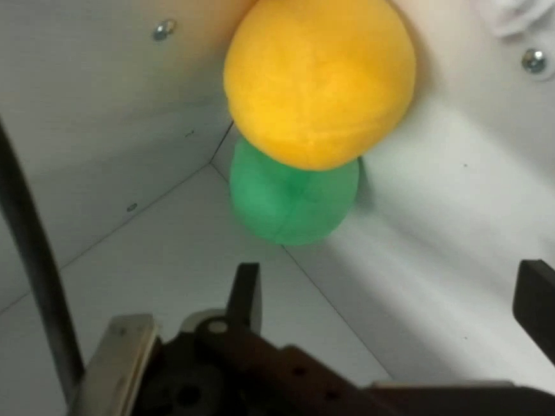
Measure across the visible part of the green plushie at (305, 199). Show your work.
Actual size ≈ 5.6 cm
Opposite edges: (229, 185), (350, 208)
Apparent size = sqrt((350 - 229)^2 + (208 - 185)^2) = 123 px
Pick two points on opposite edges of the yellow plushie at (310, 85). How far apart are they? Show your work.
Actual size ≈ 6.4 cm
Opposite edges: (224, 85), (414, 85)
Apparent size = 414 - 224 = 190 px
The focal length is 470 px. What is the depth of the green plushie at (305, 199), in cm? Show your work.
Distance from the camera = focal length * actual size / apparent size = 470 * 5.6 / 123 = 21.4 cm
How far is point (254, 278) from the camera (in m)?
0.14
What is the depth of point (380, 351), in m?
0.36
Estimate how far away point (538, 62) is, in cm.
14.6
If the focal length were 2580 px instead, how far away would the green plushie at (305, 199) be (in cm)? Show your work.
Distance from the camera = focal length * actual size / apparent size = 2580 * 5.6 / 123 = 117.5 cm
